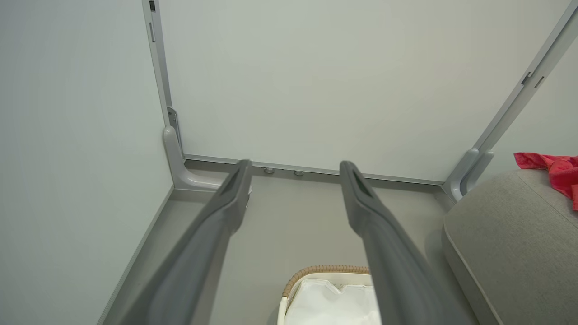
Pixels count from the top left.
Estimate the distance between the camera and the point at (314, 313). Answer in a sentence.
In camera coordinates, the point at (314, 313) has a depth of 413 millimetres.

quick q: the point at (331, 280) farther from cam than the point at (393, 69)?
No

Quick one: depth of the point at (425, 229)? Answer in a sentence.
The photo places the point at (425, 229) at a depth of 711 millimetres.

Compute the depth of the point at (282, 242) in camera coordinates. Answer in a sentence.
Relative to the camera, the point at (282, 242) sits at a depth of 600 millimetres.

How far is it from the point at (314, 313) over to the point at (425, 229)? Answer in a sentence.
The segment joining the point at (314, 313) and the point at (425, 229) has a length of 501 millimetres.

